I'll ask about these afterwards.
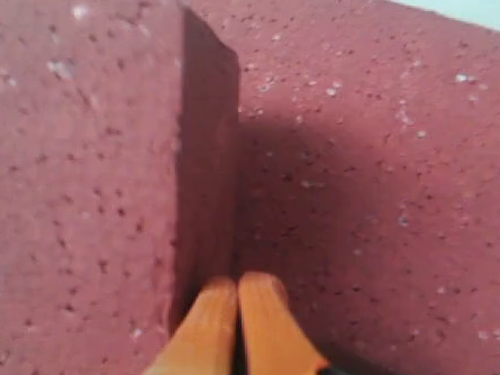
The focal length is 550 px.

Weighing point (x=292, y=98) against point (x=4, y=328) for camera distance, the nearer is point (x=4, y=328).
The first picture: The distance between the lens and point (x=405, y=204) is six inches.
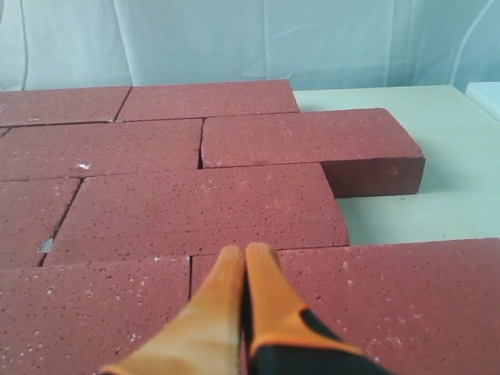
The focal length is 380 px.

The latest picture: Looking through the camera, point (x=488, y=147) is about twenty inches away.
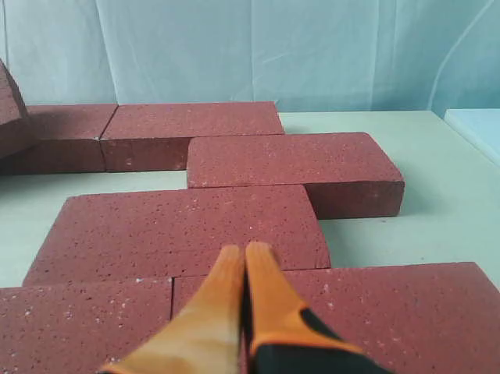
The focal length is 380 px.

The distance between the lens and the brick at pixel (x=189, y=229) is thirteen inches.
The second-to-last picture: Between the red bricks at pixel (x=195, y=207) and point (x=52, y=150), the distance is eight inches.
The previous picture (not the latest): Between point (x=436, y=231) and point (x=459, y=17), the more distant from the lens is point (x=459, y=17).
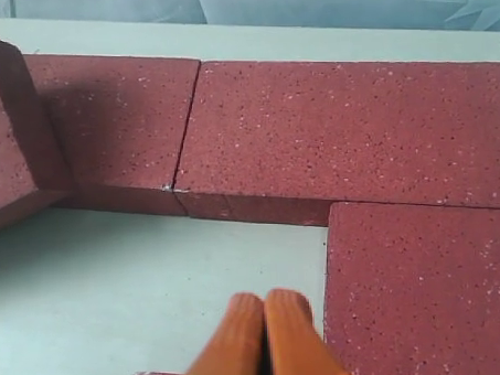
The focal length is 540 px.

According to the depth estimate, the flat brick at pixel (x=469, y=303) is twelve inches from the camera.
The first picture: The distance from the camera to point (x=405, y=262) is six inches.
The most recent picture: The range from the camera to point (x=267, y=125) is sixteen inches.
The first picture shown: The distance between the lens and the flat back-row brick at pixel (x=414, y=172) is seven inches.
